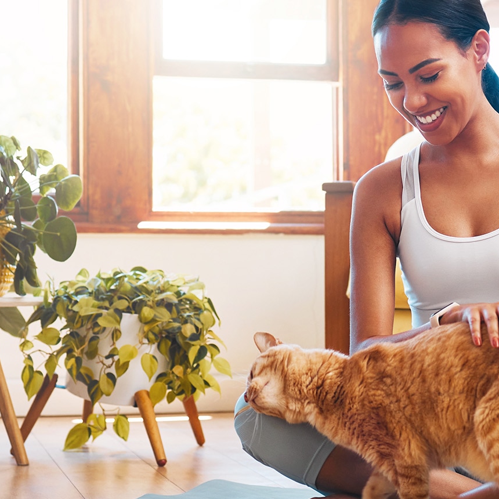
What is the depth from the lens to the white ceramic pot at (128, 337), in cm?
239.5
